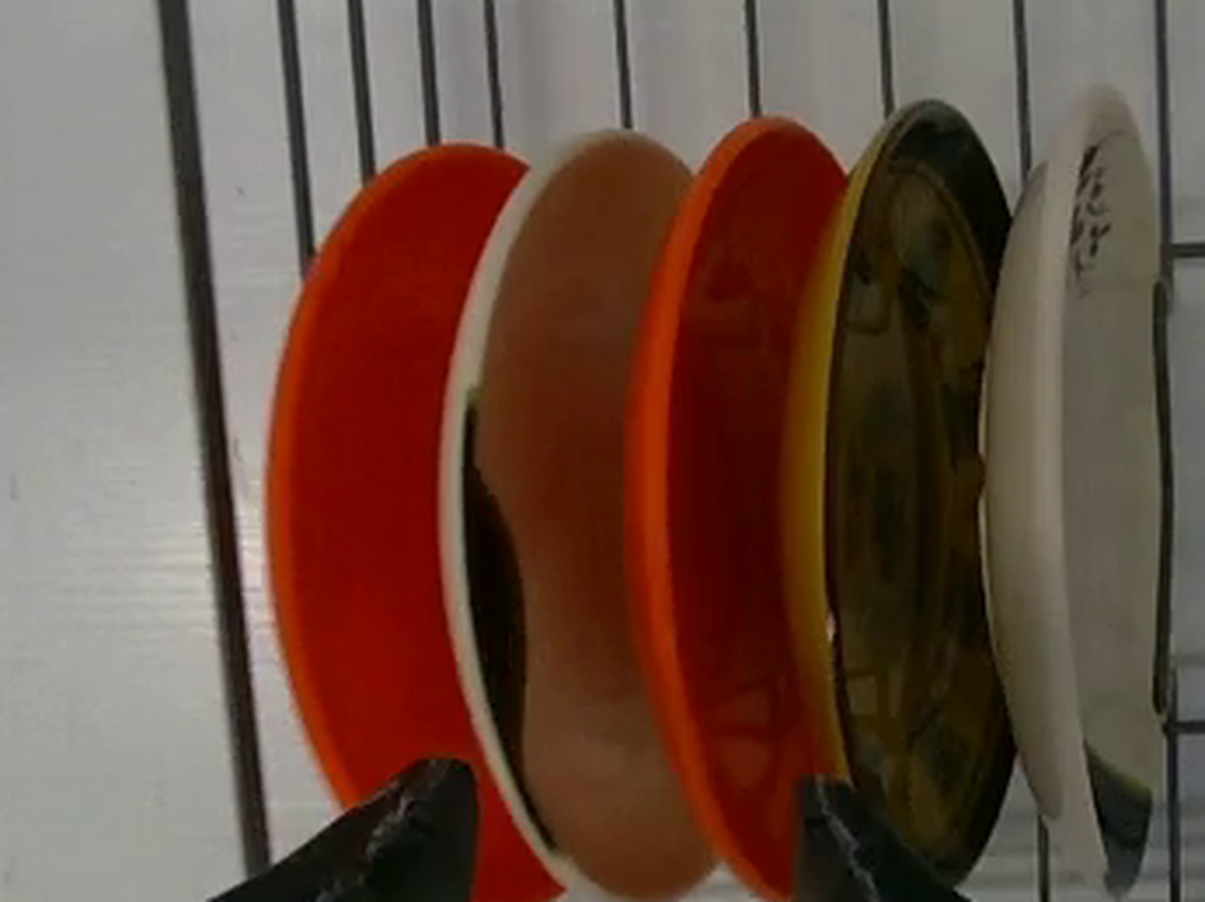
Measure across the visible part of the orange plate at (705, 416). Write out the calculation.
Actual size ≈ 12.1 cm
Opposite edges: (720, 849), (741, 129)
Size in pixels = √((741 − 720)² + (849 − 129)²) = 720 px
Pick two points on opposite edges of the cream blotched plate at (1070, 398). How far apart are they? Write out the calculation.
Actual size ≈ 12.3 cm
Opposite edges: (1072, 120), (1072, 865)
Size in pixels = 865 − 120 = 745 px
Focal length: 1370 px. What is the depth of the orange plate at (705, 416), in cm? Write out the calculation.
Distance = focal length × actual size / size in pixels = 1370 × 12.1 / 720 = 23.0 cm
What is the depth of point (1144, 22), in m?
0.32
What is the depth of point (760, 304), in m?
0.23
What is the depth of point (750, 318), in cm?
22.5
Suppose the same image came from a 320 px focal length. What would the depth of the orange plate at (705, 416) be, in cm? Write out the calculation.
Distance = focal length × actual size / size in pixels = 320 × 12.1 / 720 = 5.4 cm
